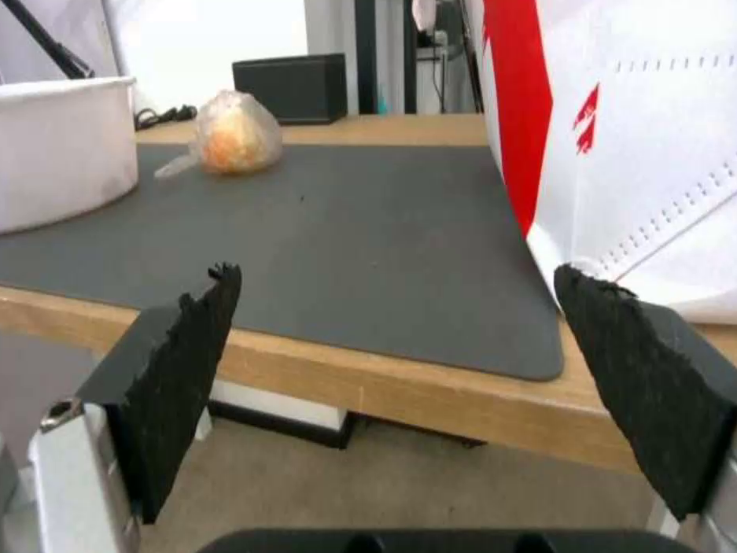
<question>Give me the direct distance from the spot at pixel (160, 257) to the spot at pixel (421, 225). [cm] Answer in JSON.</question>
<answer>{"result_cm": 21.8}</answer>
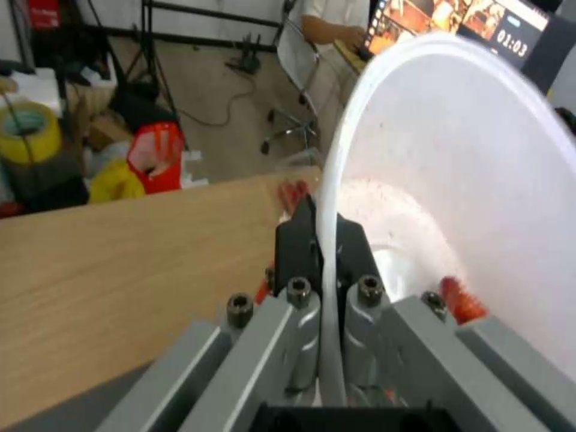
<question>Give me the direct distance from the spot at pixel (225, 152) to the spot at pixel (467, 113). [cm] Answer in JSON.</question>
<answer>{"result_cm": 199.9}</answer>
